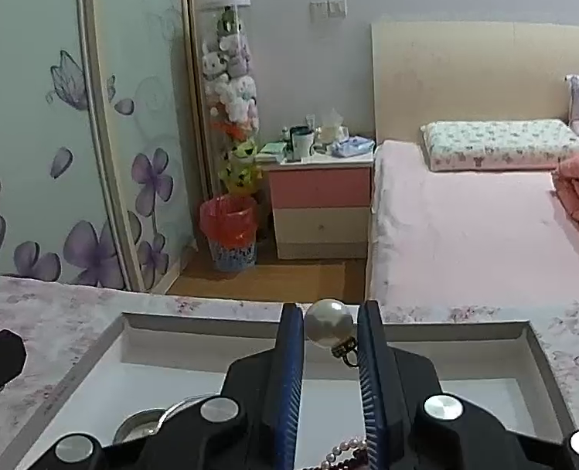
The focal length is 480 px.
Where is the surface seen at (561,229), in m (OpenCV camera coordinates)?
(0.762, -0.003, 1.190)

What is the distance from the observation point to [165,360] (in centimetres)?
37.0

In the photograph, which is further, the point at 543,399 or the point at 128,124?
the point at 128,124

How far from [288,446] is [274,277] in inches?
77.61

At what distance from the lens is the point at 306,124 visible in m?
2.265

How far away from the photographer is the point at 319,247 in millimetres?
2117

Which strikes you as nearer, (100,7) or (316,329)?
(316,329)

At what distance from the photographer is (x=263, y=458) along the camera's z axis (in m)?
0.072

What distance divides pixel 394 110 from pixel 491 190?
74.7 centimetres

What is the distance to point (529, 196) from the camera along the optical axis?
1429 millimetres

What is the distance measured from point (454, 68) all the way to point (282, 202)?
984 mm

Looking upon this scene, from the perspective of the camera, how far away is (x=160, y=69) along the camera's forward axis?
1924mm

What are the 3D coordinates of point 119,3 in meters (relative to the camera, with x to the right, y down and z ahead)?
(-0.656, -0.848, 1.558)

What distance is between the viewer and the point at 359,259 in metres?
2.099

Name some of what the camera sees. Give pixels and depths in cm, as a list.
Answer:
- bed (486,221): 129.6 cm
- pearl earring (330,322): 12.5 cm
- dish (142,422): 29.7 cm
- tray (544,376): 27.2 cm

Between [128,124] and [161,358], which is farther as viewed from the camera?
[128,124]

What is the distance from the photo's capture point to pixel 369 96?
2.155m

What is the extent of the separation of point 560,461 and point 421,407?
0.085 feet
